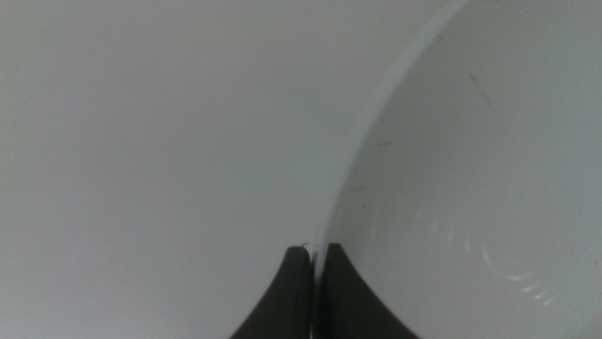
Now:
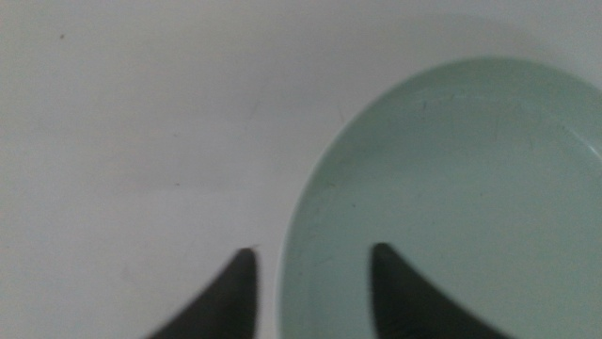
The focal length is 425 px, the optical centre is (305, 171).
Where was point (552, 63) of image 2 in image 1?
out of view
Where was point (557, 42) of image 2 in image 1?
out of view
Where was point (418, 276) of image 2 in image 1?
on the gripper
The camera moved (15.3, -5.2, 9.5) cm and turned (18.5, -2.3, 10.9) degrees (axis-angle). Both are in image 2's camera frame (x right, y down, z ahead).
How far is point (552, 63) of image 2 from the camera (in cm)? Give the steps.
Match in image 1: out of view, so can't triangulate
Depth by eye ≈ 20.6 cm
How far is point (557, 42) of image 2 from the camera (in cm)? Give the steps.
Match in image 1: out of view, so can't triangulate
Depth by eye ≈ 20.8 cm
